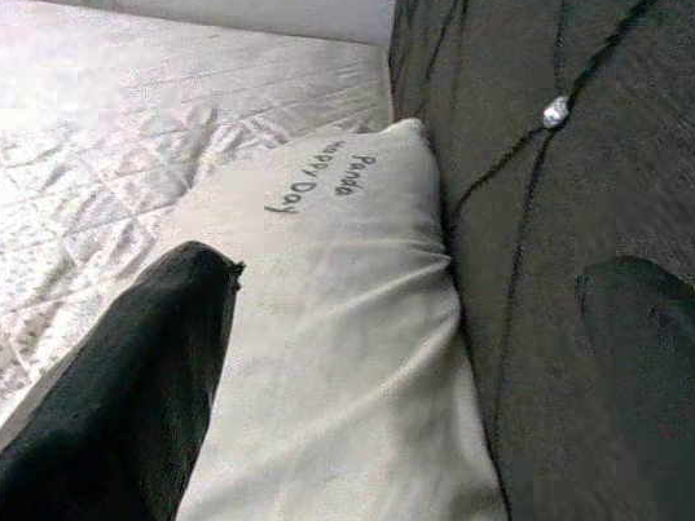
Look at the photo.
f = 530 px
> Estimate the distance between the camera and the point at 676,82. I need it in millimeters. Answer in JSON.
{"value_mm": 176}
> What's the z-distance of the point at 476,491 from the camera? I need it in millimeters. Answer in JSON.
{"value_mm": 251}
> How far does the point at 568,393 lie from the point of view of this shot? I need it in millimeters. Answer in JSON.
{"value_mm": 221}
